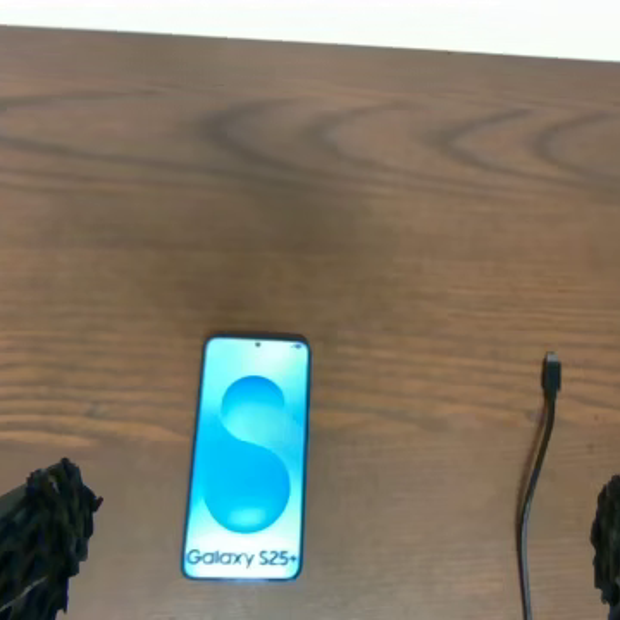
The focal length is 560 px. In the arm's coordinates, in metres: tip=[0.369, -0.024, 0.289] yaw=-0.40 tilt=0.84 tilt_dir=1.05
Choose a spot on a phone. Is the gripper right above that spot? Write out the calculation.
Phone: pixel (243, 522)
Going straight down, the gripper lands at: (276, 524)
Gap right in the picture ~ -0.021 m
Gap up in the picture ~ 0.001 m
Picture right, in the arm's axes = (cos(yaw), sin(yaw)) = (cos(-0.40), sin(-0.40)) = (0.921, -0.389)
Picture up, in the arm's axes = (-sin(yaw), cos(yaw)) = (0.389, 0.921)
Move = gap right * picture right + gap up * picture up = -0.021 * (0.921, -0.389) + 0.001 * (0.389, 0.921) = (-0.019, 0.009) m
New position = tip + move = (0.369, -0.024) + (-0.019, 0.009) = (0.350, -0.015) m
Length of the move = sqrt((-0.019)**2 + 0.009**2) = 0.021 m
Lined up (within 0.02 m)? 0.021 >= 0.02, so no
